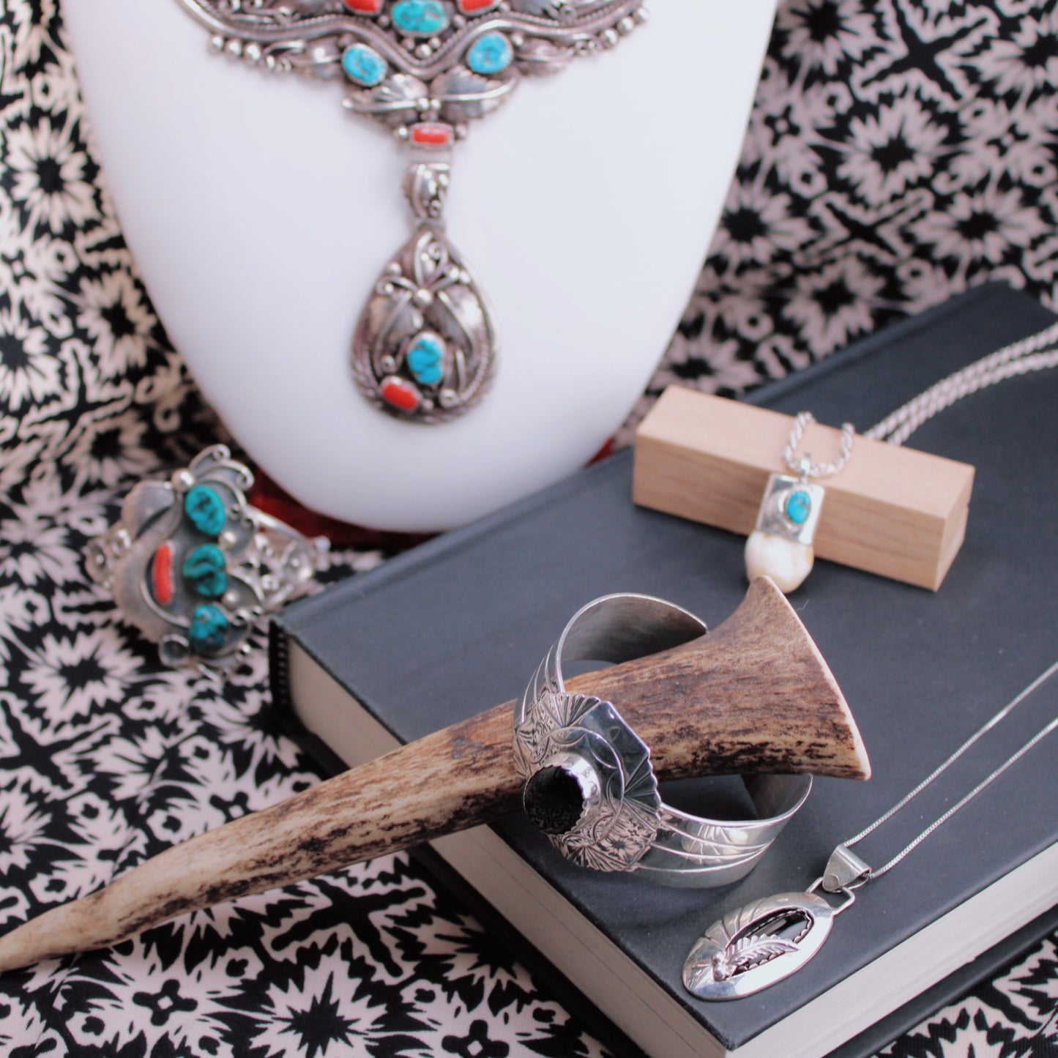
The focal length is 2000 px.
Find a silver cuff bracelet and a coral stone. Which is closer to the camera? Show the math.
Silver cuff bracelet: pixel (618, 766), depth ≈ 40.8 cm
Coral stone: pixel (162, 575), depth ≈ 51.7 cm
Comparison: 40.8 < 51.7
Closer: silver cuff bracelet
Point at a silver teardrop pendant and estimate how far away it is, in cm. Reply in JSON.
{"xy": [425, 322], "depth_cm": 51.6}
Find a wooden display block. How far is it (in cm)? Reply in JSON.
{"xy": [858, 504], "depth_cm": 49.6}
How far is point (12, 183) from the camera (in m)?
0.55
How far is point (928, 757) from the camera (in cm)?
46.4
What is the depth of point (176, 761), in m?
0.51
